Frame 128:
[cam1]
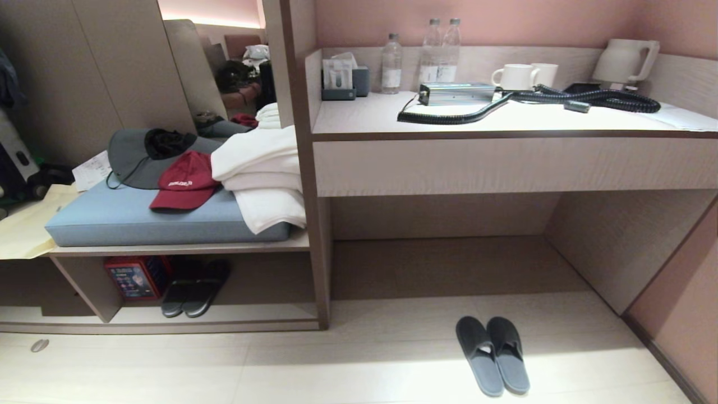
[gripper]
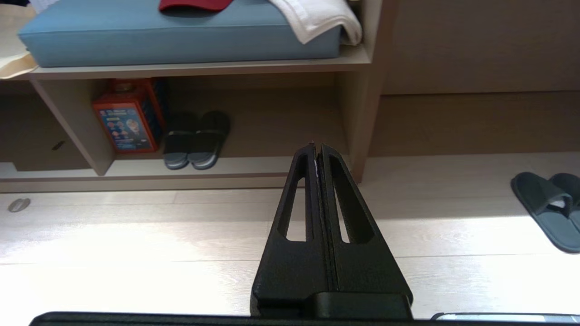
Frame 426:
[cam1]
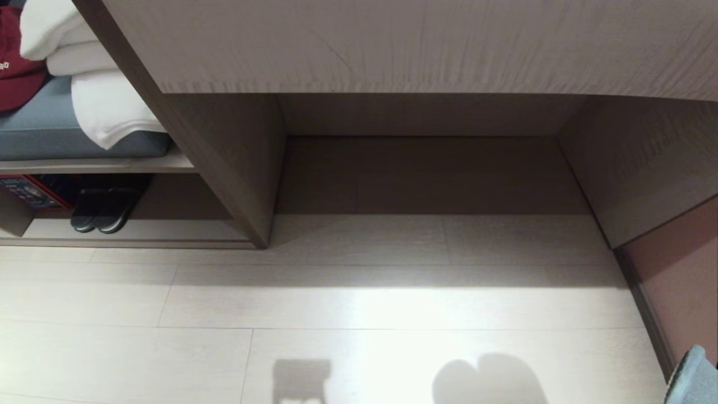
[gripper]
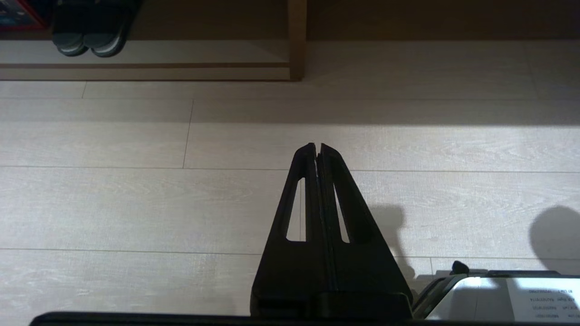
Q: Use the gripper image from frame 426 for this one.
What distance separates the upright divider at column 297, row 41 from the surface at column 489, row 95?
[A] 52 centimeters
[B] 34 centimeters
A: [A]
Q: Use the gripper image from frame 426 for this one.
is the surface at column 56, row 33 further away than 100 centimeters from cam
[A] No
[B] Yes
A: [A]
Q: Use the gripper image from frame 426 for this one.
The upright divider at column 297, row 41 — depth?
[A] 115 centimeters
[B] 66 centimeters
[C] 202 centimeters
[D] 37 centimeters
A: [B]
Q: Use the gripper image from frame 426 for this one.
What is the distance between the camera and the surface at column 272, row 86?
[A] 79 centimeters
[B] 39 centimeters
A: [A]
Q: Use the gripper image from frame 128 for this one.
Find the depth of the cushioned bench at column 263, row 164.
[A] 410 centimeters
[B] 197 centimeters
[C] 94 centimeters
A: [C]
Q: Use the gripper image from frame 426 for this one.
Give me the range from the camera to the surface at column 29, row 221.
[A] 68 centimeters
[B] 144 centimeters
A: [A]
